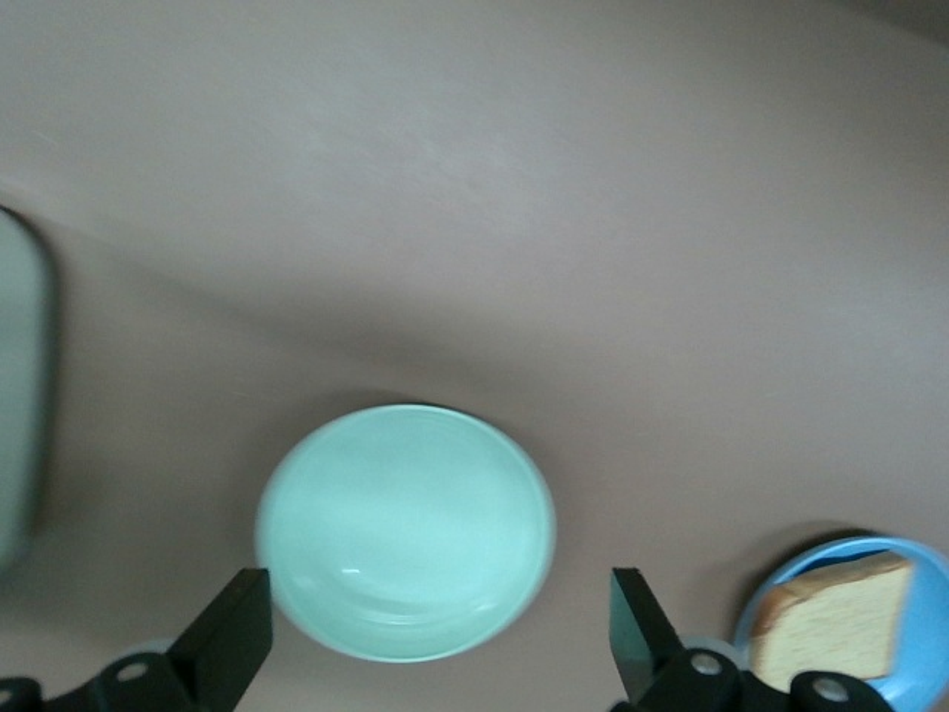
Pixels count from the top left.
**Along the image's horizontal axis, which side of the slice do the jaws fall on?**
left

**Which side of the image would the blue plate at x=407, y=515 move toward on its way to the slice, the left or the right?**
right

